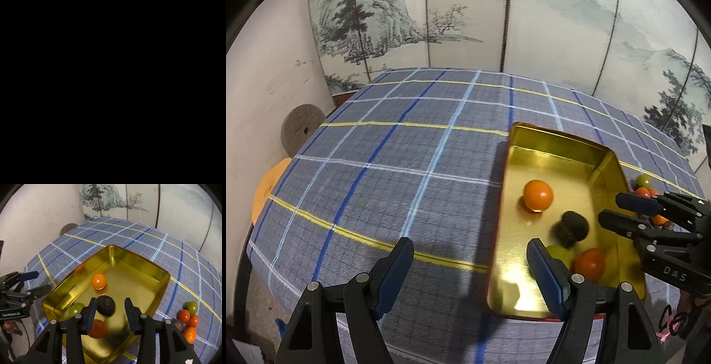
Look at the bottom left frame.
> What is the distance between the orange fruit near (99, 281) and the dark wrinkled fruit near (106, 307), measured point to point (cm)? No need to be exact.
6 centimetres
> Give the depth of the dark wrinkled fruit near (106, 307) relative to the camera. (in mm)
147 millimetres
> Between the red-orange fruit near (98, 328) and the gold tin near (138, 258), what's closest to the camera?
the red-orange fruit
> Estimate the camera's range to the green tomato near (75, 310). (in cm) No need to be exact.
14 centimetres
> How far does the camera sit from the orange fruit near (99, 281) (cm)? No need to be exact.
18 centimetres
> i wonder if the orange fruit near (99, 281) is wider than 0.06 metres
no
